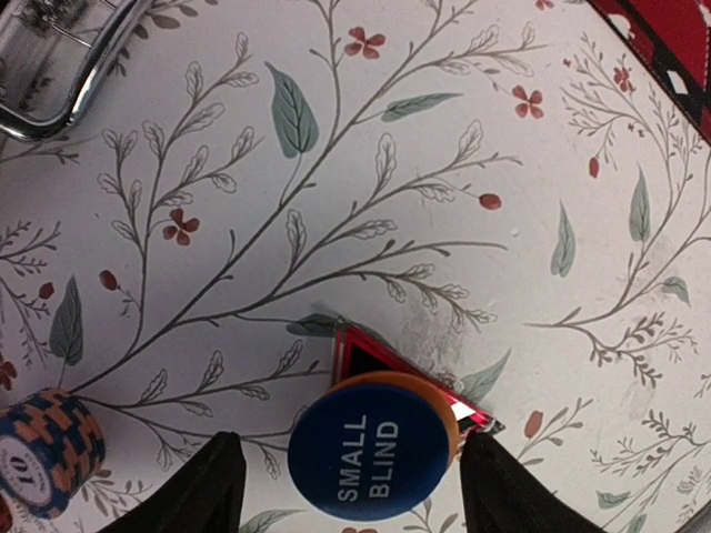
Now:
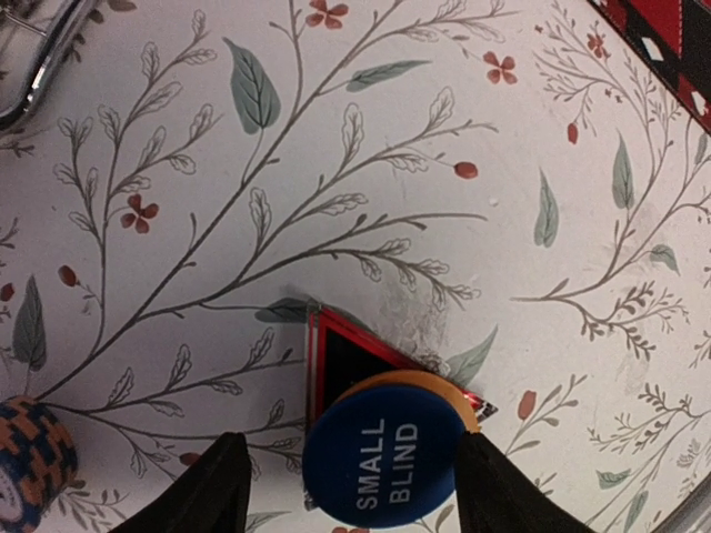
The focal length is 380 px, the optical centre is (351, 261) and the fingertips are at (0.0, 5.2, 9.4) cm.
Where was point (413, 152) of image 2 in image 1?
[441, 183]
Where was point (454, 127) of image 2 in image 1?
[481, 159]
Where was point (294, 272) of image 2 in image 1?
[325, 290]
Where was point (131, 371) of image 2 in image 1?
[165, 372]
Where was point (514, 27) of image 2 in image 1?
[544, 60]
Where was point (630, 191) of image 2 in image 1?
[646, 224]
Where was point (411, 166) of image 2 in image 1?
[439, 195]
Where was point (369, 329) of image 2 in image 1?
[391, 346]
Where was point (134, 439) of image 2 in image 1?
[163, 434]
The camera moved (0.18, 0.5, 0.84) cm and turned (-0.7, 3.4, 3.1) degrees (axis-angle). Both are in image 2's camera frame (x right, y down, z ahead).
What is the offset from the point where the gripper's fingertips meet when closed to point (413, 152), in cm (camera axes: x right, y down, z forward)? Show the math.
In image 1: (441, 183)
Lens distortion: small
Without the rotation = (441, 183) rotated by (0.7, -3.4, -3.1) degrees = (413, 175)
Parallax in y = 175 - 152 = 23 px
Pixels from centre = 175 - 261 = -86 px
Depth = (focal length × move down - pixels from centre × move ahead) / parallax = (380 × 0.5 - (-86) × 0.84) / 23 = (190 - (-72.24)) / 23 = 262.24 / 23 = 11.4 cm
Right of the camera = (x - centre x) × depth / focal length = (413 - 351) × 11.4 / 380 = 1.9 cm
Down from the camera = (y - centre y) × depth / focal length = (152 - 261) × 11.4 / 380 = -3.3 cm
From the fingertips = (right, down, depth) - fingertips = (1.9, -3.3, 11.4) - (0.0, 5.2, 9.4) = (1.9, -8.5, 2.0) cm
If I closed now, would that point be between the fingertips? no
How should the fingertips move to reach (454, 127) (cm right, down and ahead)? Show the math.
In image 1: (481, 159)
Lens distortion: too large to triangulate
Estimated depth ≈ 11.2 cm
Right of the camera ≈ 3.3 cm
Down from the camera ≈ -4.2 cm
From the fingertips = (right, down, depth) - fingertips = (3.3, -4.2, 11.2) - (0.0, 5.2, 9.4) = (3.3, -9.4, 1.8) cm
If I closed now, would that point be between the fingertips? no
